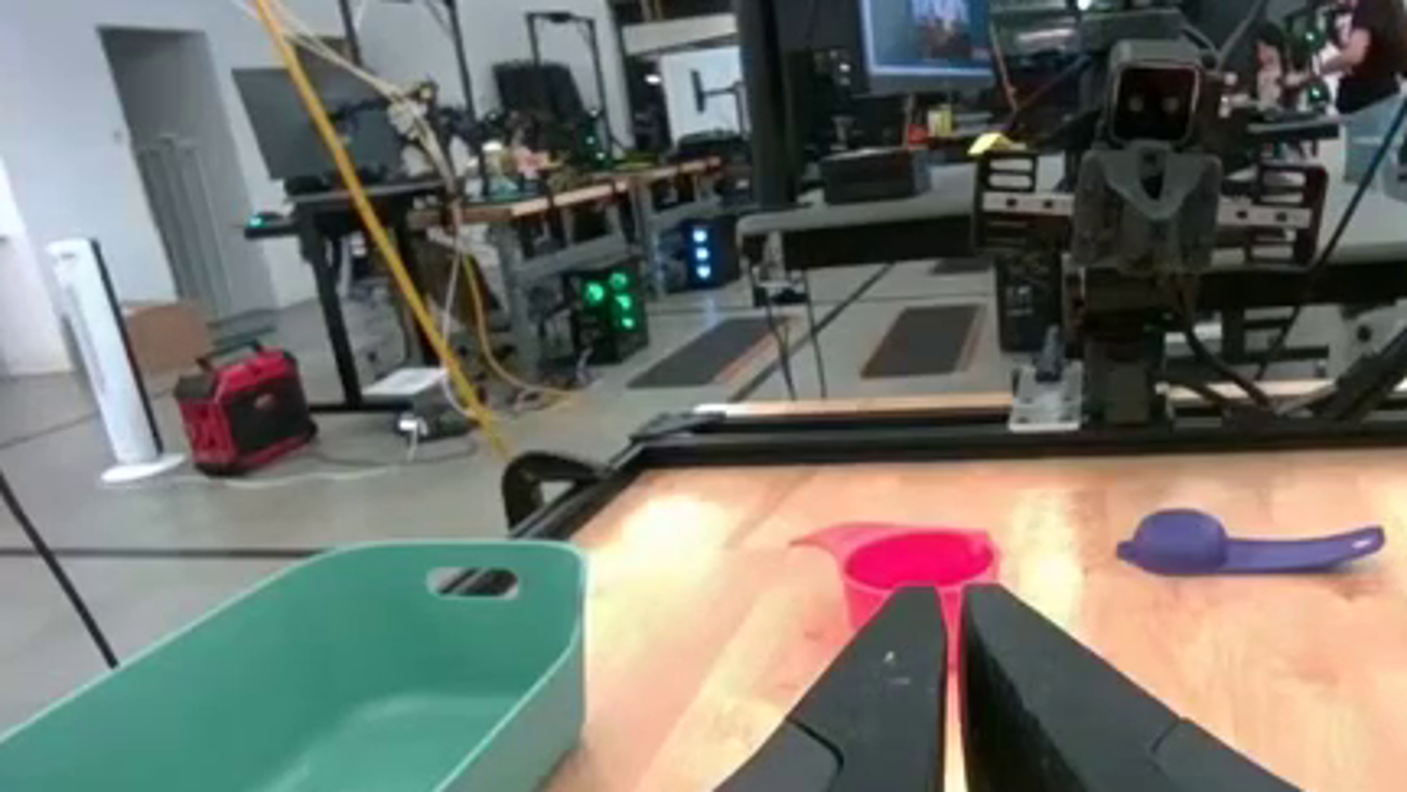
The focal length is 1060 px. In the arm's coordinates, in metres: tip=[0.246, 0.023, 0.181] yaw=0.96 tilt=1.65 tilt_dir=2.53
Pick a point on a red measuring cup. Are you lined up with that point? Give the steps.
Red measuring cup: pixel (897, 558)
Going straight down, the gripper lands: below the picture
Gap right in the picture ~ -0.012 m
Gap up in the picture ~ 0.382 m
Picture right, in the arm's axes = (cos(yaw), sin(yaw)) = (cos(0.96), sin(0.96)) = (0.574, 0.819)
Picture up, in the arm's axes = (-sin(yaw), cos(yaw)) = (-0.819, 0.574)
Move = gap right * picture right + gap up * picture up = -0.012 * (0.574, 0.819) + 0.382 * (-0.819, 0.574) = (-0.320, 0.209) m
Target = tip + move = (0.246, 0.023) + (-0.320, 0.209) = (-0.074, 0.232) m
Length of the move = sqrt((-0.320)**2 + 0.209**2) = 0.382 m
Lined up (within 0.02 m)? 0.382 >= 0.02, so no
